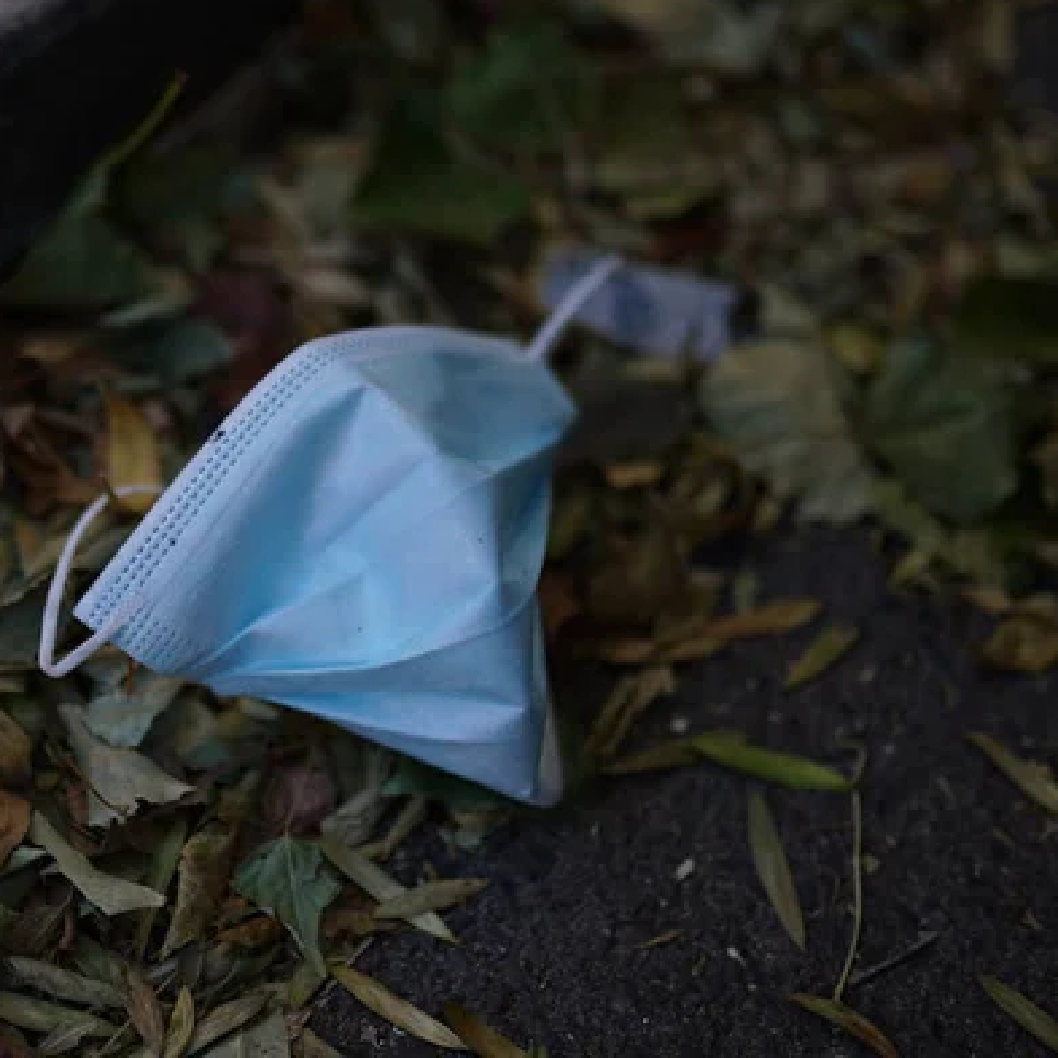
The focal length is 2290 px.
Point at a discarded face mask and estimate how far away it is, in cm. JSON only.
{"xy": [359, 547], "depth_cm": 61.6}
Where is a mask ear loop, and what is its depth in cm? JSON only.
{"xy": [63, 582], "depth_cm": 61.3}
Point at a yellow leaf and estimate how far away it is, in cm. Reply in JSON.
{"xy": [773, 868], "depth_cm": 63.4}
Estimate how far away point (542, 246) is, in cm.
79.9
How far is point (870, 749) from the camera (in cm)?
66.8
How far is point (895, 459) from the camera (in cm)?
72.7
